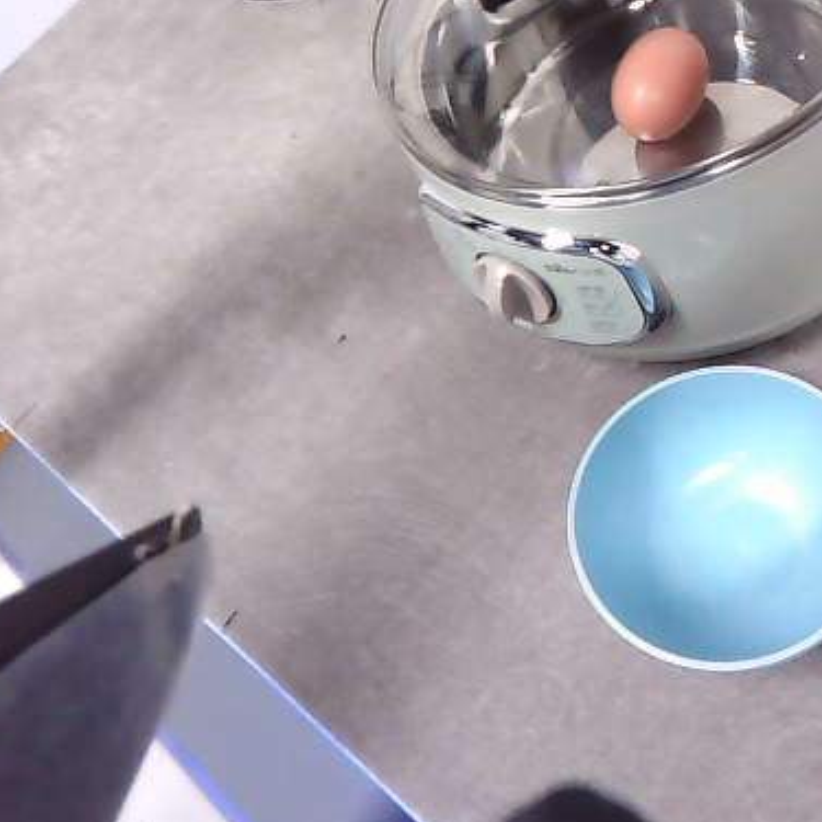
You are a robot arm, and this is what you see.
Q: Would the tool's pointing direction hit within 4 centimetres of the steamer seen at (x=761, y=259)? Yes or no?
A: No.
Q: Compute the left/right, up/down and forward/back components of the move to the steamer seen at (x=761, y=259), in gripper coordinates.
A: Right 8.1 centimetres / down 3.9 centimetres / forward 26.2 centimetres.
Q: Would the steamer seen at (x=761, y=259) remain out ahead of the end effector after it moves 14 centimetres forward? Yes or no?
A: Yes.
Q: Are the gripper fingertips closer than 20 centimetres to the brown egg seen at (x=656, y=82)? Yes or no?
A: No.
